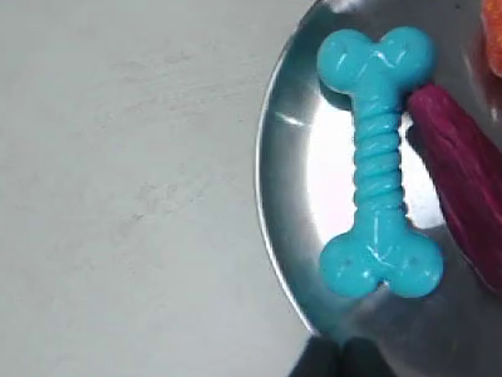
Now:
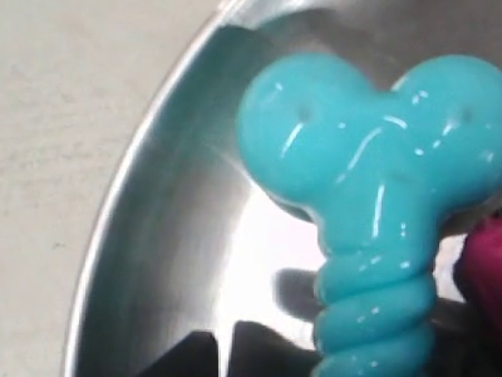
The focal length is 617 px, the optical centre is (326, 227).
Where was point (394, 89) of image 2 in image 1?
[380, 41]
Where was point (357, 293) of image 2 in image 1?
[368, 119]
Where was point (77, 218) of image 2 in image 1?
[247, 108]
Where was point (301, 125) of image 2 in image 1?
[343, 56]
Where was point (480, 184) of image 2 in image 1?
[415, 75]
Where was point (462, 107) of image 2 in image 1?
[406, 45]
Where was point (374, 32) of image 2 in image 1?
[372, 20]
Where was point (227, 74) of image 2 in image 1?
[311, 41]
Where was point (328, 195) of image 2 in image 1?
[355, 83]
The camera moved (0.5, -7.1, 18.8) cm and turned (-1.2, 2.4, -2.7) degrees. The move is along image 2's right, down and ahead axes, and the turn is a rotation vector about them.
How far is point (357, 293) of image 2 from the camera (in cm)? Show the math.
Match in image 1: (368, 119)
Lens distortion: small
Corrected for the turn = (368, 119) rotated by (1.2, -2.4, 2.7) degrees = (348, 107)
Parallax in y = 107 - 293 = -186 px
Pixels from centre = 107 - 227 = -120 px
Depth = (focal length × move down - pixels from centre × move ahead) / parallax = (617 × (-7.1) - (-120) × 18.8) / (-186) = (-4380.7 - (-2256)) / (-186) = -2124.7 / (-186) = 11.4 cm
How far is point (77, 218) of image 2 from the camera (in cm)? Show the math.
Match in image 1: (247, 108)
Lens distortion: small
Corrected for the turn = (247, 108) rotated by (1.2, -2.4, 2.7) degrees = (226, 90)
Parallax in x = 226 - 77 = 149 px
Pixels from centre = 226 - 326 = -100 px
Depth = (focal length × move right - pixels from centre × move ahead) / parallax = (617 × 0.5 - (-100) × 18.8) / 149 = (308.5 - (-1880)) / 149 = 2188.5 / 149 = 14.7 cm
